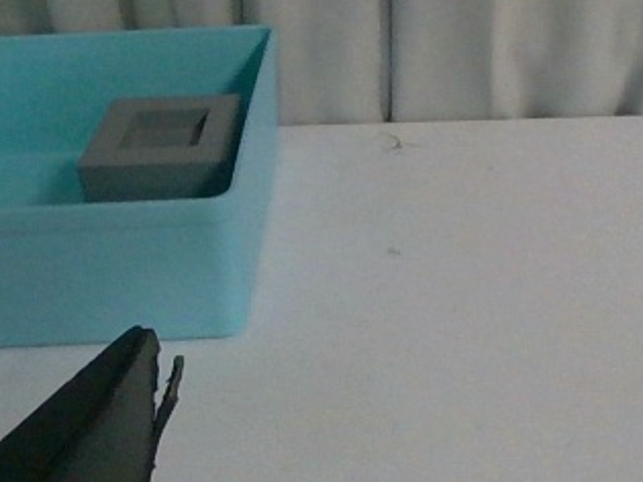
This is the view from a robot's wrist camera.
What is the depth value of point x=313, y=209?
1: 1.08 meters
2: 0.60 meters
2
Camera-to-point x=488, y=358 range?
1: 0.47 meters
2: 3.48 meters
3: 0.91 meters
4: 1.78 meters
1
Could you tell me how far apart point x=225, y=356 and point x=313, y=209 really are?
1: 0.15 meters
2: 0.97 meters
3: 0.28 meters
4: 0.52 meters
1
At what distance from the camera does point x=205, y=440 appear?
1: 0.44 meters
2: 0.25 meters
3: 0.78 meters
1
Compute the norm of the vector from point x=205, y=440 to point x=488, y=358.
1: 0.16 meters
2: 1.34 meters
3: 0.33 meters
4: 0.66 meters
1
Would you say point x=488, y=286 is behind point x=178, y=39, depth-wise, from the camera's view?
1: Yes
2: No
2
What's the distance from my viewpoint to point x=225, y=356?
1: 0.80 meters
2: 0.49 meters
2
